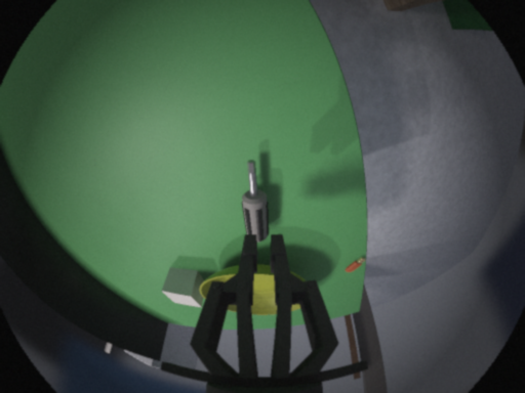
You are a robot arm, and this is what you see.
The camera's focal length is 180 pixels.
> Sideways adjustment for the plug at (x=355, y=264), in centimetres?
right by 15.5 cm
> From where this photo was taken, how far away is the block at (x=184, y=287), in centimetres?
25.6 cm
> left/right distance from the fingertips to the block at (x=184, y=287)
(in centimetres)
left by 13.6 cm
